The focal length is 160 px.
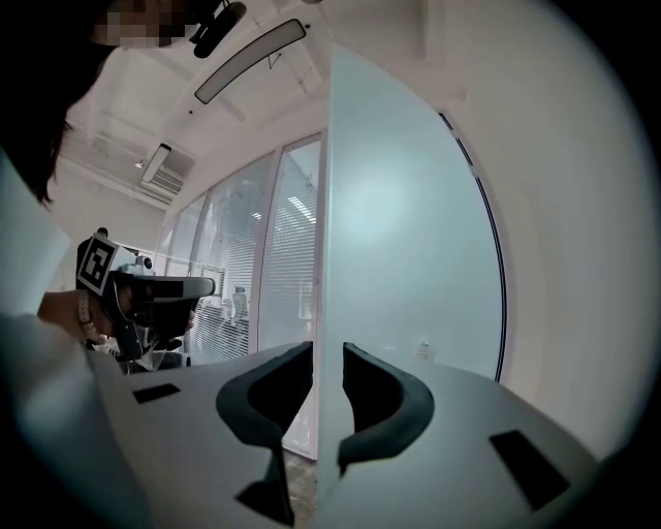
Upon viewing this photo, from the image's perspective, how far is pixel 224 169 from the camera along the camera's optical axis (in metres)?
1.548

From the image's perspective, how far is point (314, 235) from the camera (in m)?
0.893

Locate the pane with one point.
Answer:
[404,237]

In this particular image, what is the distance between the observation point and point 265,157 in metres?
1.262

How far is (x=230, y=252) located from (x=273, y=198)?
1.831 ft

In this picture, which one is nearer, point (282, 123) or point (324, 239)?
point (324, 239)

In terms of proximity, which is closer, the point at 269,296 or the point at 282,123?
the point at 269,296

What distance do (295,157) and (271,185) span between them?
30.8 centimetres

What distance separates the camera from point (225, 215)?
130.0cm

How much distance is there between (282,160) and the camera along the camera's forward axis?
3.796 feet

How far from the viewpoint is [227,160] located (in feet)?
5.207

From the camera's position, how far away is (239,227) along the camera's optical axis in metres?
1.171

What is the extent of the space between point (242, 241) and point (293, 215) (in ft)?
1.613

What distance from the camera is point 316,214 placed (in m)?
0.916

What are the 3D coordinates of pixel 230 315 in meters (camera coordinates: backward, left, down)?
(-1.030, 0.739, 0.385)

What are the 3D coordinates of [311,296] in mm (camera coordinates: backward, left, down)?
(-830, 94, 171)

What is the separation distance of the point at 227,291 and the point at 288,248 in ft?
2.101
